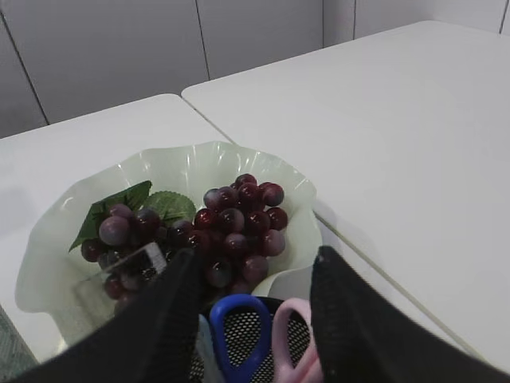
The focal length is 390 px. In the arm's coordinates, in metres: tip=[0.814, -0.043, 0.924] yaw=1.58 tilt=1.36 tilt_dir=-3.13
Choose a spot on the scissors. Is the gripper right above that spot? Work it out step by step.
Scissors: at (263, 335)
Going straight down, the gripper lands at: (256, 364)
Error right in the image ≈ 0.004 m
Error up in the image ≈ 0.010 m
Image right, in the arm's axes = (cos(yaw), sin(yaw)) = (cos(1.58), sin(1.58)) = (-0.009, 1.000)
Image up, in the arm's axes = (-sin(yaw), cos(yaw)) = (-1.000, -0.009)
Move = error right × image right + error up × image up = 0.004 × (-0.009, 1.000) + 0.010 × (-1.000, -0.009) = (-0.010, 0.004) m
New position = tip + move = (0.814, -0.043) + (-0.010, 0.004) = (0.804, -0.039) m
Length of the move = √((-0.010)² + 0.004²) = 0.011 m
Lined up (within 0.02 m)? 0.011 < 0.02, so yes
